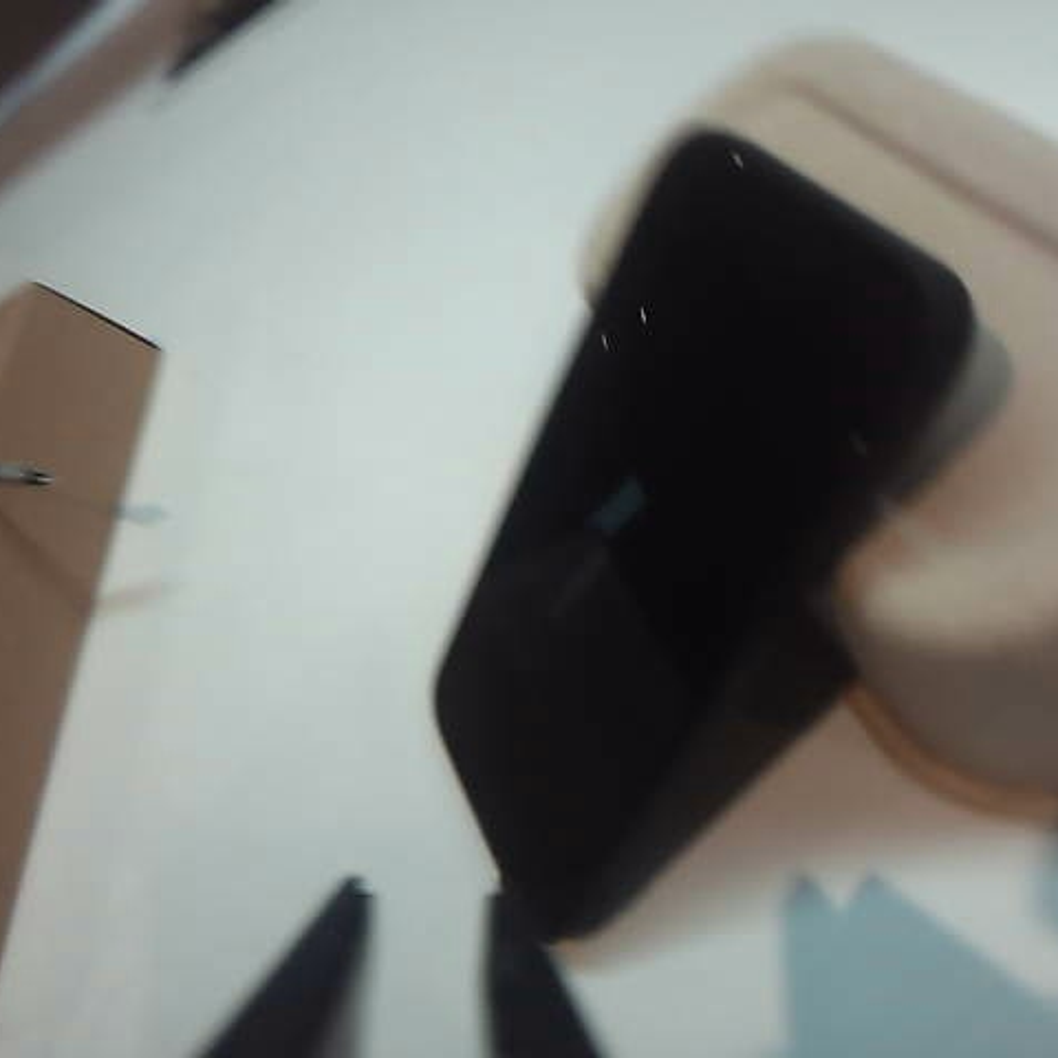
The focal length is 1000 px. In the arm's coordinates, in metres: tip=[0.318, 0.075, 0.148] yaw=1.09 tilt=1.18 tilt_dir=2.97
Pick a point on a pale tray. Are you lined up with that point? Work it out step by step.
Pale tray: at (1043, 574)
Going straight down, the gripper lands at: (888, 1021)
Offset right in the picture ≈ 0.049 m
Offset up in the picture ≈ 0.053 m
Picture right, in the arm's axes = (cos(yaw), sin(yaw)) = (cos(1.09), sin(1.09)) = (0.462, 0.887)
Picture up, in the arm's axes = (-sin(yaw), cos(yaw)) = (-0.887, 0.462)
Move = offset right × picture right + offset up × picture up = 0.049 × (0.462, 0.887) + 0.053 × (-0.887, 0.462) = (-0.024, 0.068) m
New position = tip + move = (0.318, 0.075) + (-0.024, 0.068) = (0.294, 0.143) m
Length of the move = √((-0.024)² + 0.068²) = 0.072 m
Lined up (within 0.02 m)? 0.072 ≥ 0.02, so no
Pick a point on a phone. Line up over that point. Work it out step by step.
Phone: at (702, 519)
Going straight down, the gripper lands at: (888, 1021)
Offset right in the picture ≈ 0.002 m
Offset up in the picture ≈ 0.072 m
Picture right, in the arm's axes = (cos(yaw), sin(yaw)) = (cos(1.09), sin(1.09)) = (0.462, 0.887)
Picture up, in the arm's axes = (-sin(yaw), cos(yaw)) = (-0.887, 0.462)
Move = offset right × picture right + offset up × picture up = 0.002 × (0.462, 0.887) + 0.072 × (-0.887, 0.462) = (-0.063, 0.035) m
New position = tip + move = (0.318, 0.075) + (-0.063, 0.035) = (0.255, 0.110) m
Length of the move = √((-0.063)² + 0.035²) = 0.072 m
Lined up before the move (within 0.02 m)? 0.072 ≥ 0.02, so no
